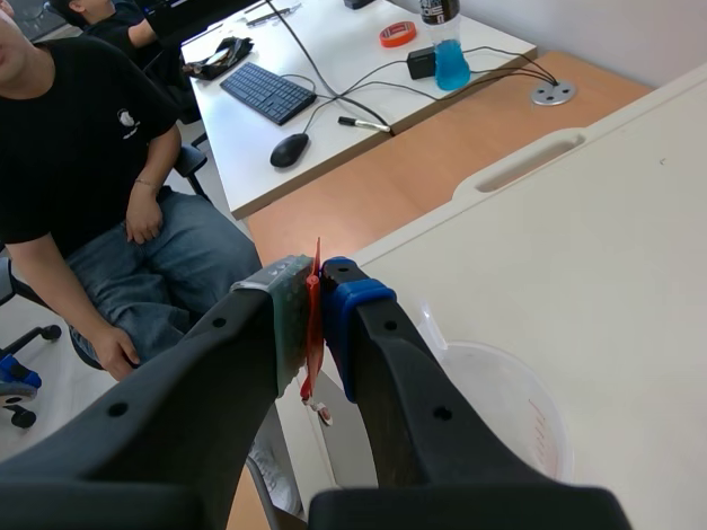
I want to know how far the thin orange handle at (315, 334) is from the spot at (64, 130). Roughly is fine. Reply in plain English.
Close to 1080 mm.
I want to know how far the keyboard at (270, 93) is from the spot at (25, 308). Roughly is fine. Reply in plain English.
Close to 1840 mm.
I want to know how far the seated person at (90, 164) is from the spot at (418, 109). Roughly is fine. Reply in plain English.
Close to 754 mm.
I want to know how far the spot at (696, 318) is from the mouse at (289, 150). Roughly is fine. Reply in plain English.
Close to 756 mm.
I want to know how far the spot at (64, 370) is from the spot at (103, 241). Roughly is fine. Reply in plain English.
Close to 989 mm.
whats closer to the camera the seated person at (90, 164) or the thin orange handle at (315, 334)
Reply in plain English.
That's the thin orange handle.
